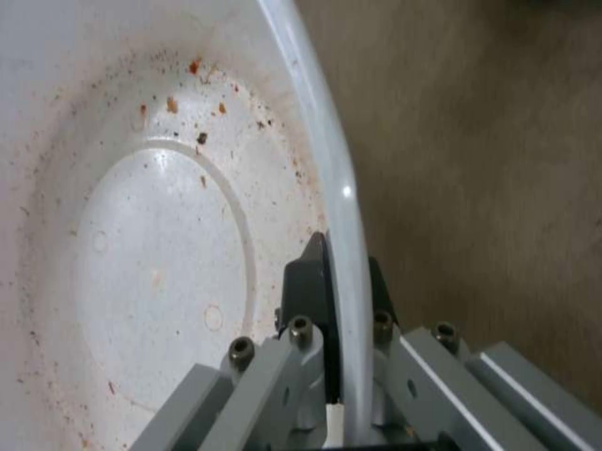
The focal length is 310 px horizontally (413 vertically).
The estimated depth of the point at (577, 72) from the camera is 66 cm.
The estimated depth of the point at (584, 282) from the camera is 67 cm.
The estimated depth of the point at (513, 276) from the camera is 77 cm.
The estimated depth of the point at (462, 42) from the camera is 78 cm.
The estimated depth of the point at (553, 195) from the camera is 70 cm.
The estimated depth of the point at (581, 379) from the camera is 71 cm.
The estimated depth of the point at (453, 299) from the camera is 86 cm.
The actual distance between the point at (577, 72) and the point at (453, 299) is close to 49 cm.
